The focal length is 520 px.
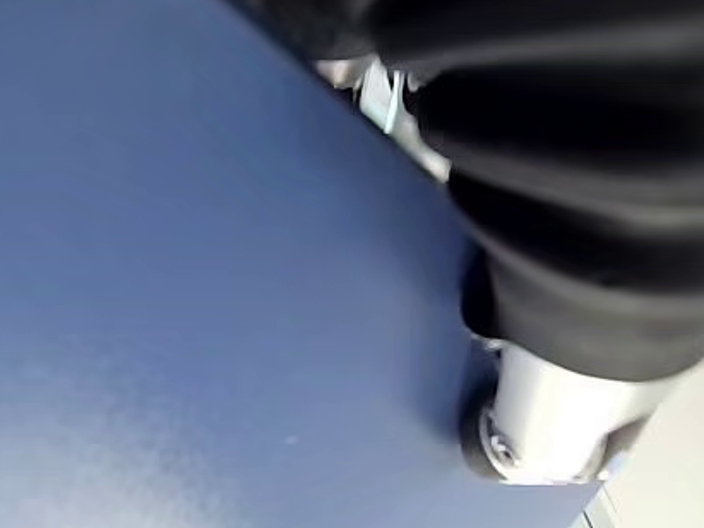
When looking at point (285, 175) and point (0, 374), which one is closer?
point (285, 175)

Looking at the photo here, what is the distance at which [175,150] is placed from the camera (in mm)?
64

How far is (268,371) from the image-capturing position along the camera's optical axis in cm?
10.0

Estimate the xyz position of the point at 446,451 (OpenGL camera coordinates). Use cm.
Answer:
(2.3, -4.6, -12.6)

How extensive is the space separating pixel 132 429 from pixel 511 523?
0.109 m

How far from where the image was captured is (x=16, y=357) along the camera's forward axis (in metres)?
0.095

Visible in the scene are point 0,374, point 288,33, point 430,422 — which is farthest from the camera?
point 430,422

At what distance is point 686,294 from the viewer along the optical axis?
51 millimetres

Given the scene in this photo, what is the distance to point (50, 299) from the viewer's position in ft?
0.229

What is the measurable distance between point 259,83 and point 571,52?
0.137 feet

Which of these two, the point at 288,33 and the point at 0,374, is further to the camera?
the point at 0,374

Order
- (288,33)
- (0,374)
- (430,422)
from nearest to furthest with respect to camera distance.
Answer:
(288,33)
(0,374)
(430,422)

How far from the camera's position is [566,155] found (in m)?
0.070

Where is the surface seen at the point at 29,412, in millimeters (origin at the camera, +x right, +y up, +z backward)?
(-79, -36, -116)

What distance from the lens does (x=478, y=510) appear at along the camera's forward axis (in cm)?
13.5

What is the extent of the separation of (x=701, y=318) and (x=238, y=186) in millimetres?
54

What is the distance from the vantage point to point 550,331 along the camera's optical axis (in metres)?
0.067

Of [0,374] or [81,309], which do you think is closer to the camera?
[81,309]

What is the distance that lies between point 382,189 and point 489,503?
9.6 cm

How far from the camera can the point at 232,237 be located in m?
0.072

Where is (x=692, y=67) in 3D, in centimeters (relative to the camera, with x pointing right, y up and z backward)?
(3.3, 1.9, -5.7)

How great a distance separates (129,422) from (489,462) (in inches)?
3.62

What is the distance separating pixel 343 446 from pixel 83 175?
3.72 inches
